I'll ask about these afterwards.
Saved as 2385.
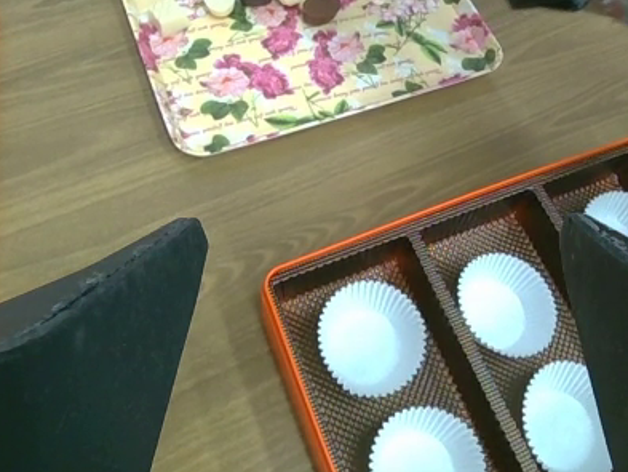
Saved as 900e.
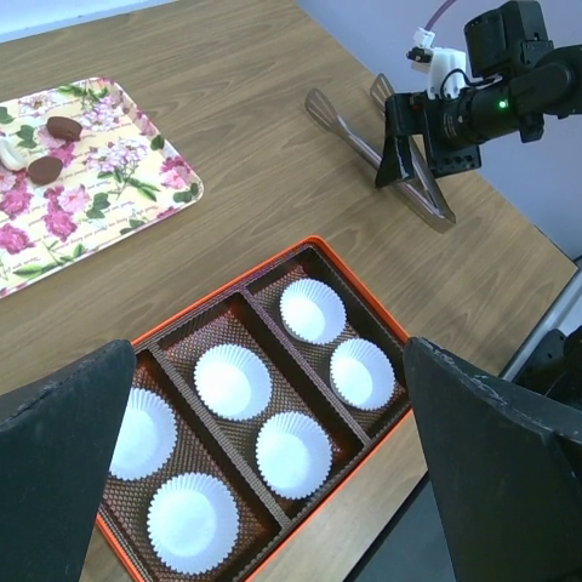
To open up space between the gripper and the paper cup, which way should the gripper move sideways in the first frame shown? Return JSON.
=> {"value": "left"}
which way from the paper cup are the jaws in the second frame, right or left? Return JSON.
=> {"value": "right"}
